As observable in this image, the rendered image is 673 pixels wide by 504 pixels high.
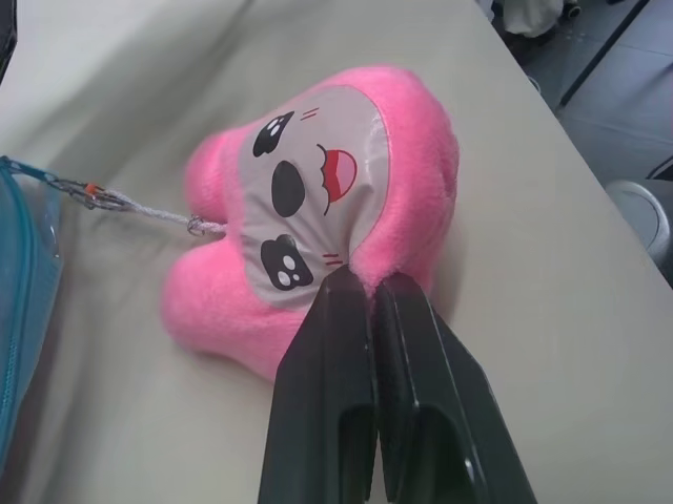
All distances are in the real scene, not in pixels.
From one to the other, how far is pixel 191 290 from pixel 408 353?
0.286 feet

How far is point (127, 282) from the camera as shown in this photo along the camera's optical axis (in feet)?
0.59

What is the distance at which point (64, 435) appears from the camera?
0.493ft

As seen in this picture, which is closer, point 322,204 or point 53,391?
point 322,204

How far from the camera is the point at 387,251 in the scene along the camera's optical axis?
0.09m

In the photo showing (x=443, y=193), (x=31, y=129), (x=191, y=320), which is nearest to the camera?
(x=443, y=193)

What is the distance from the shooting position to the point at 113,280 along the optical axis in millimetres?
181

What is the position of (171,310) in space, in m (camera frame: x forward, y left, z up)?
(0.140, 0.055, -0.019)

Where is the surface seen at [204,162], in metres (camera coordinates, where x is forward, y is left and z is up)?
(0.164, 0.052, 0.036)

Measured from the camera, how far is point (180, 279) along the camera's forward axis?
0.14 metres

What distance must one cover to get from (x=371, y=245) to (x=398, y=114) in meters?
0.03

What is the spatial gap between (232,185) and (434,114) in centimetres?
6.9

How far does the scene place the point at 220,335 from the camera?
0.419 ft

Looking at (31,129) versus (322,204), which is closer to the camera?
(322,204)

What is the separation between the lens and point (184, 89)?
26.5cm

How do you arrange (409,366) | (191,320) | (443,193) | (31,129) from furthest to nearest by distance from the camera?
(31,129)
(191,320)
(443,193)
(409,366)

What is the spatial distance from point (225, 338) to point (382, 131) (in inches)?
3.06

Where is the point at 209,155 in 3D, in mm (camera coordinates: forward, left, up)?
(161, 49, 38)

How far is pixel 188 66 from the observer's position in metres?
0.28

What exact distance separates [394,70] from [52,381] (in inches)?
6.54

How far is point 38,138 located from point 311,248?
0.24 meters

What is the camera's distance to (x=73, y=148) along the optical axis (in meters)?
0.24

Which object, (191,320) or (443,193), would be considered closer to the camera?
(443,193)
